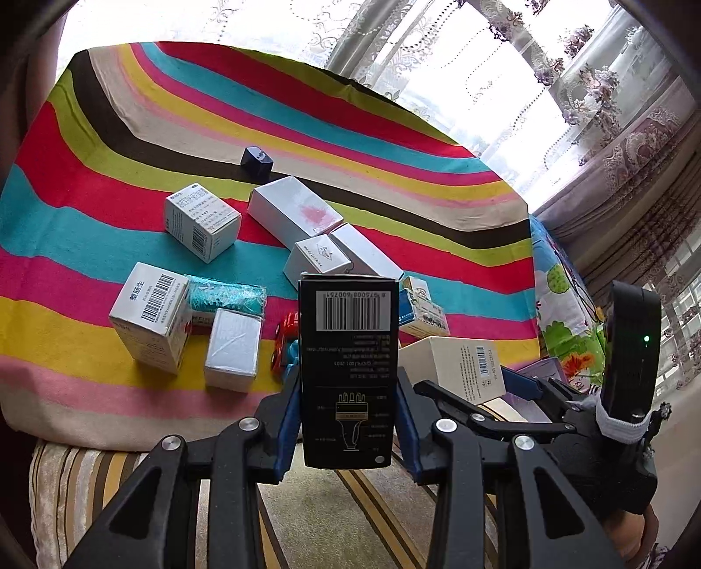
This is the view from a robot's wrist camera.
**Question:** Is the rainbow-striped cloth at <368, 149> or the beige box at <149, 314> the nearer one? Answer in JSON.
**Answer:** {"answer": "beige box"}

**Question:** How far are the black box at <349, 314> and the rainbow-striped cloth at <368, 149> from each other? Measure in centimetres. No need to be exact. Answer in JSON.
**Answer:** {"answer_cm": 55}

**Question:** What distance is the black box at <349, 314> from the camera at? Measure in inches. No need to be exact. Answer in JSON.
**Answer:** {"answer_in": 4}

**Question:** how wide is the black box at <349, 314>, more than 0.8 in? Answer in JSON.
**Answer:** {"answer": true}

